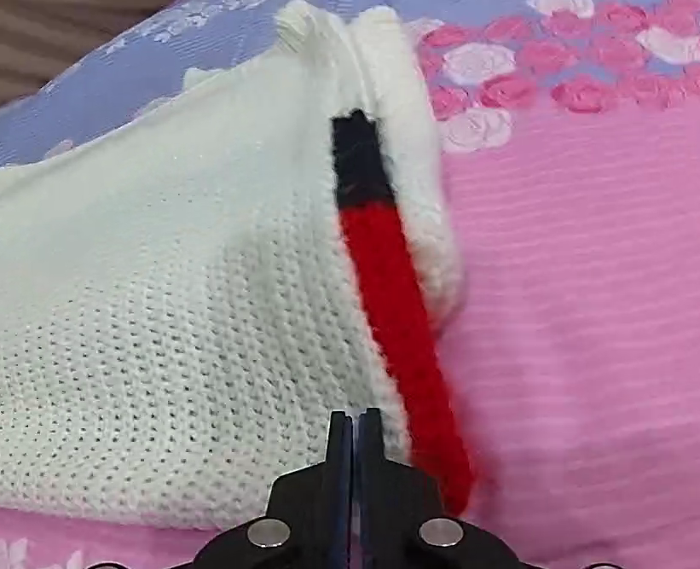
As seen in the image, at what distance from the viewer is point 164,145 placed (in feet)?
0.816

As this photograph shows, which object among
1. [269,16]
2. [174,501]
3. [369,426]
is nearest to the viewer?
[369,426]

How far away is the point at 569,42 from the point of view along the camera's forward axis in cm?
24.0

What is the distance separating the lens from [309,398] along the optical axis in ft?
0.443

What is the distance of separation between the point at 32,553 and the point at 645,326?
0.762ft

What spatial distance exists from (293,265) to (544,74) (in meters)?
0.170

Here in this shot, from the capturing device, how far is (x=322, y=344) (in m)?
0.135

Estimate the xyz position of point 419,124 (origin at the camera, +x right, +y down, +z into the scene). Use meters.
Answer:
(0.024, -0.055, 0.177)

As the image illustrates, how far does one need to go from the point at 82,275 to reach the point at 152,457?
9.0 cm

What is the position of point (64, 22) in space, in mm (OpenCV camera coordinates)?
(-370, -340, 550)

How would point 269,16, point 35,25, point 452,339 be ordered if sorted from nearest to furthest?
1. point 452,339
2. point 269,16
3. point 35,25

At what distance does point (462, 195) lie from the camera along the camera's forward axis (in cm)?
20.0

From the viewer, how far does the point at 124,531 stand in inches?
6.04

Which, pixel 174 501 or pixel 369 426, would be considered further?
pixel 174 501

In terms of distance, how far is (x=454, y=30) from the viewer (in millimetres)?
278

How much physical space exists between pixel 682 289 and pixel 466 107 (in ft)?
0.435

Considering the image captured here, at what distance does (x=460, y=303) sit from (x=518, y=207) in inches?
1.84

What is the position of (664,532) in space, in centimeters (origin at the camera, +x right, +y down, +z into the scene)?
(7.9, 6.2, 10.4)

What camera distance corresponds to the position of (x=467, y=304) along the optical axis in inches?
6.63

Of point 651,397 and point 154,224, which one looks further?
point 154,224

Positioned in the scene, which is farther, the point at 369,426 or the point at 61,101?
the point at 61,101

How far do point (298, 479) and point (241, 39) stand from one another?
0.362 meters

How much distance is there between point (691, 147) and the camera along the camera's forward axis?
177mm
